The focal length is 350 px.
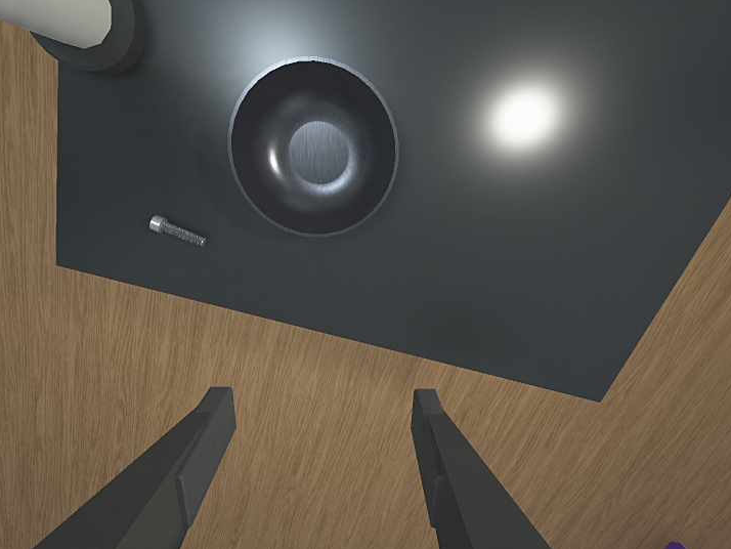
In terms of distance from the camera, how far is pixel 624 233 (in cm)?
37.2

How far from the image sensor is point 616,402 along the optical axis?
1.35 metres

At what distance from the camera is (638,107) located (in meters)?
0.33

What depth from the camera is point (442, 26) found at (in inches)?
12.01

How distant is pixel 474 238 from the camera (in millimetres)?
370

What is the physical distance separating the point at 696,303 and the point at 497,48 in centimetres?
140.5

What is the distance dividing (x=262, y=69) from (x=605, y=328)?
0.46 m

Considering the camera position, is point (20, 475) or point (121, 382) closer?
point (121, 382)

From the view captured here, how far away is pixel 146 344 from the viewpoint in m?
1.21

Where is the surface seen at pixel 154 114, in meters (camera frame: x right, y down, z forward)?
(-0.195, -0.148, 0.322)

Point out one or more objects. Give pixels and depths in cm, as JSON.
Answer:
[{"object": "bowl", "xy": [313, 146], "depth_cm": 33.2}, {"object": "bolt", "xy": [175, 230], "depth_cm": 34.8}]

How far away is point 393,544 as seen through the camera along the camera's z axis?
158.7cm

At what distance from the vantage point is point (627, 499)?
1.53 metres

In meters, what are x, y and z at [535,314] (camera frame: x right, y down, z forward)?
(0.197, 0.047, 0.403)

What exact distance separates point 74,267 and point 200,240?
145 millimetres

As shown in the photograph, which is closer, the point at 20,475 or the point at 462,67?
the point at 462,67

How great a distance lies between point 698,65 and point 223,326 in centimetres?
123.6

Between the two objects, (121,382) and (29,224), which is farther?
(121,382)
